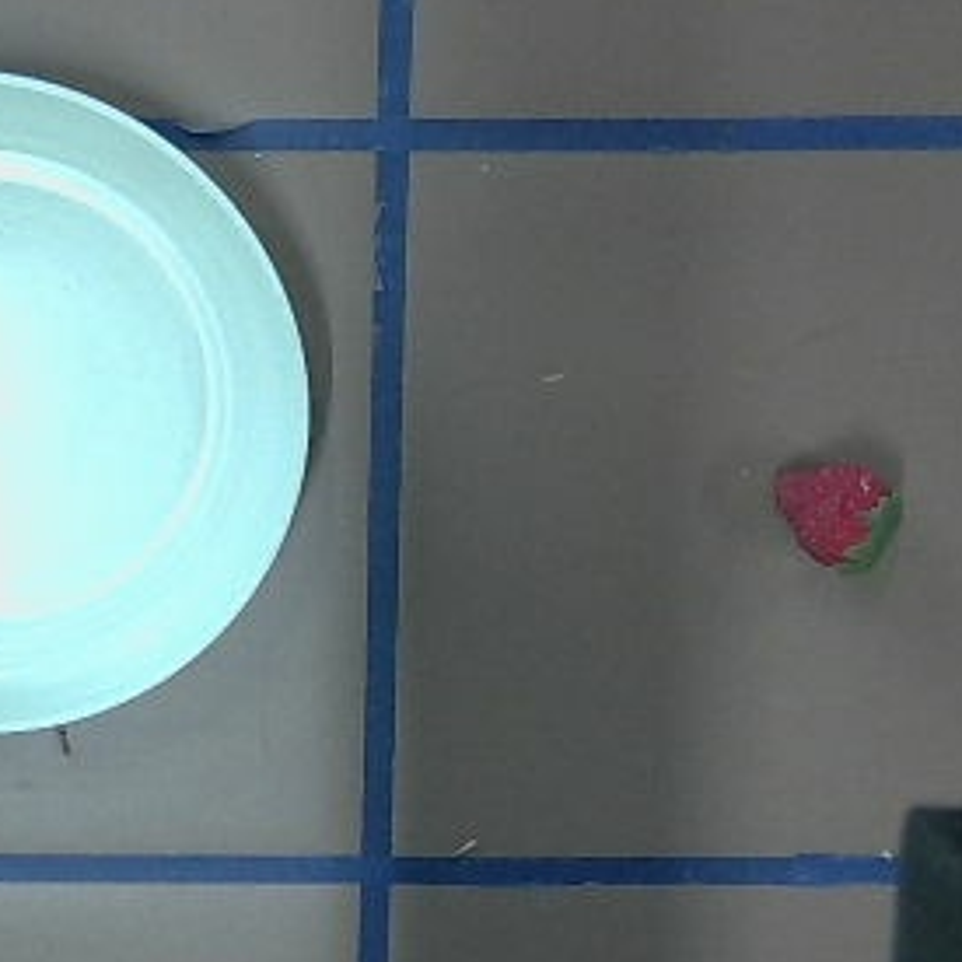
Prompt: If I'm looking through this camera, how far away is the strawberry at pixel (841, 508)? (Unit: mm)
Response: 482 millimeters

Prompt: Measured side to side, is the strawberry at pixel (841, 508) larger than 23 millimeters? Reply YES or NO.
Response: YES

